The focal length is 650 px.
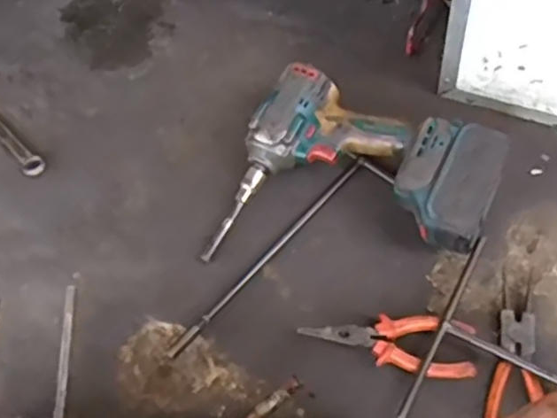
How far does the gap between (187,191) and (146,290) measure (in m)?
0.120

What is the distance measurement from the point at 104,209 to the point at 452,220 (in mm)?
373

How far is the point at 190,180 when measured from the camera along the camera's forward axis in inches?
28.63

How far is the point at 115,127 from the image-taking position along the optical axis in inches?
30.87

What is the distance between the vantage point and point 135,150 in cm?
76.2

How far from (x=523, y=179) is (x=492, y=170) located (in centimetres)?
11.0

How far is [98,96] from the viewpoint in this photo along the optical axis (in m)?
0.811

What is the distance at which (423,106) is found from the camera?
2.469 feet

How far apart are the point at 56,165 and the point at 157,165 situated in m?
0.119

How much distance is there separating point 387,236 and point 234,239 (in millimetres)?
159

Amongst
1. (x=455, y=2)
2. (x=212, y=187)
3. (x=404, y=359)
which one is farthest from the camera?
(x=212, y=187)

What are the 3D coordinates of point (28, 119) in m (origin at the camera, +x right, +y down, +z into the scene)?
(-0.303, -0.109, 0.798)

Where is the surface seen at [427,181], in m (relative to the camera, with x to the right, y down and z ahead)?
(0.140, -0.025, 0.611)

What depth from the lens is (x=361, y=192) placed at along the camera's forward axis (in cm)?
70.3

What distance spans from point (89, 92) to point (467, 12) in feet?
1.506

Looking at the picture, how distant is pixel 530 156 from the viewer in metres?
0.697

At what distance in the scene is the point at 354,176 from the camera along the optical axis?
0.710 meters

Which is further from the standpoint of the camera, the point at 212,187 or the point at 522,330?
the point at 212,187

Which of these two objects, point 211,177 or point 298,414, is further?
point 211,177

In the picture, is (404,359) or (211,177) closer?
(404,359)

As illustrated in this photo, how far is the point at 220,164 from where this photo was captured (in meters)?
0.733

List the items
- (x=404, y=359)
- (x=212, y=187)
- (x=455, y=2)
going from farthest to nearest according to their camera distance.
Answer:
(x=212, y=187)
(x=455, y=2)
(x=404, y=359)

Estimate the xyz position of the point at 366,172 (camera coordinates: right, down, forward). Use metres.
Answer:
(0.095, -0.040, 0.708)
